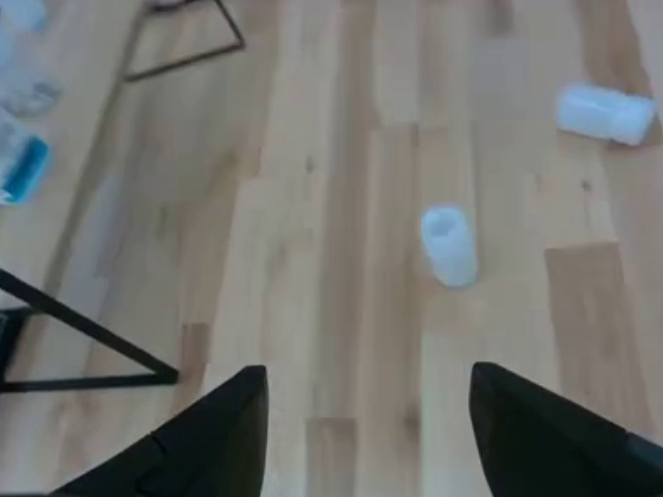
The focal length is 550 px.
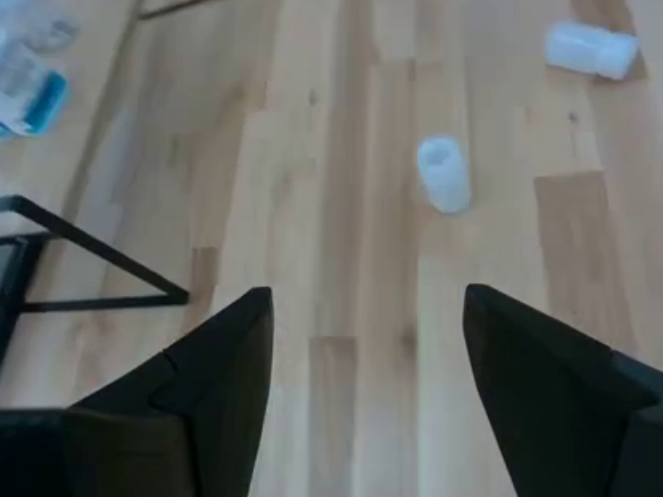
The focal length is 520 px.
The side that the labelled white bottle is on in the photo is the right.
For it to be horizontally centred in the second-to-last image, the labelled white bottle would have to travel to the left.
